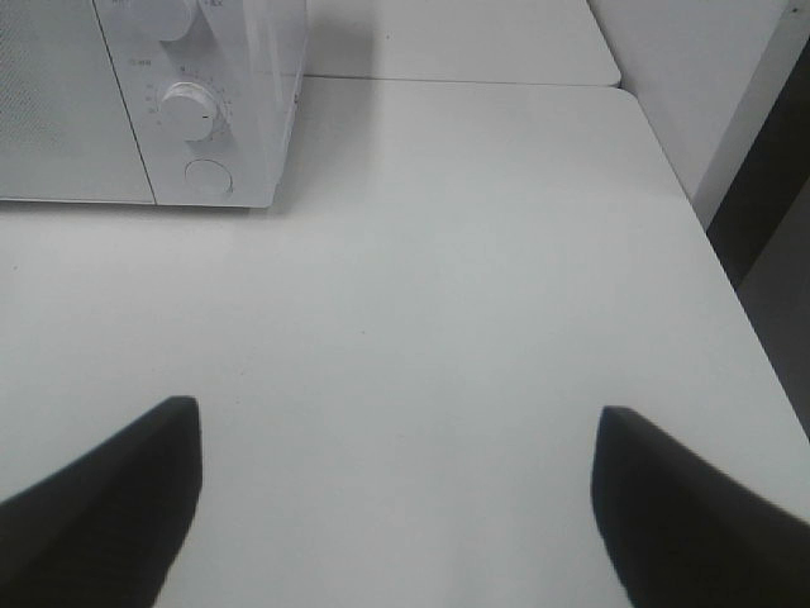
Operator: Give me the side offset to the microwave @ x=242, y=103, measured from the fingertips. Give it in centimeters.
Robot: Looks like 10.7 centimeters left.
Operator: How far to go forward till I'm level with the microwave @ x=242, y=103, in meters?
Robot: Around 0.364 meters to go.
